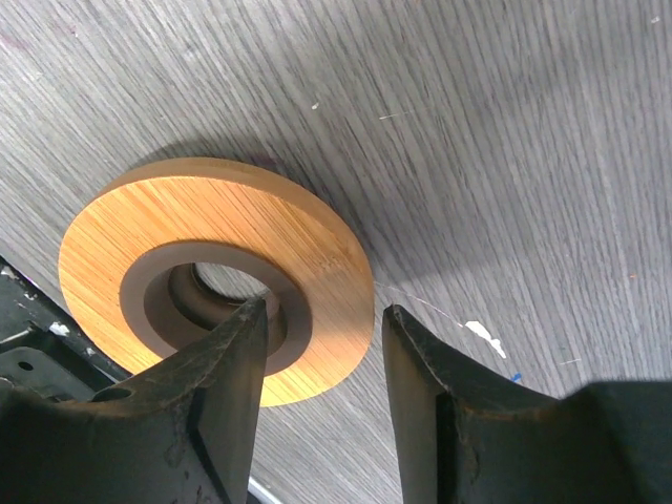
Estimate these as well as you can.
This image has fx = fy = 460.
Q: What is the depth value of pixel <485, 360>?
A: About 0.186 metres.
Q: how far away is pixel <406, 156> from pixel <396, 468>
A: About 0.182 metres.
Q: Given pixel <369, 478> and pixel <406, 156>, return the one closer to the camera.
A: Pixel <406, 156>.
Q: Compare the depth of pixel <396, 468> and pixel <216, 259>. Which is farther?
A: Pixel <396, 468>.
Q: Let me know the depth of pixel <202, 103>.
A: About 0.128 metres.
